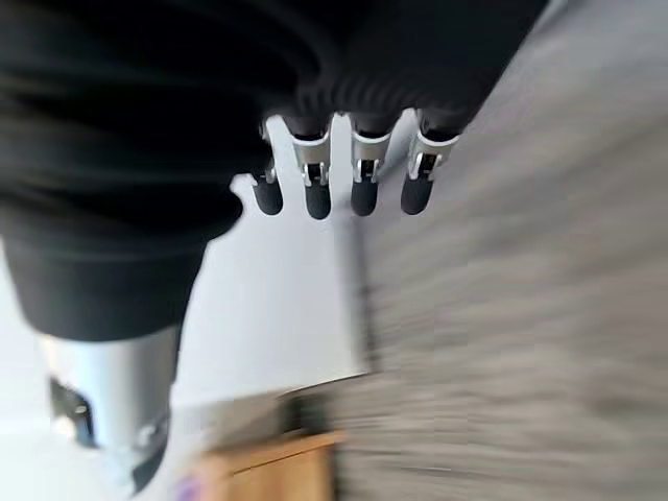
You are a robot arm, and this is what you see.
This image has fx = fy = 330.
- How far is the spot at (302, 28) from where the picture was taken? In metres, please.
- 0.060 metres.
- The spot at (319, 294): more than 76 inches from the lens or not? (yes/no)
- No.
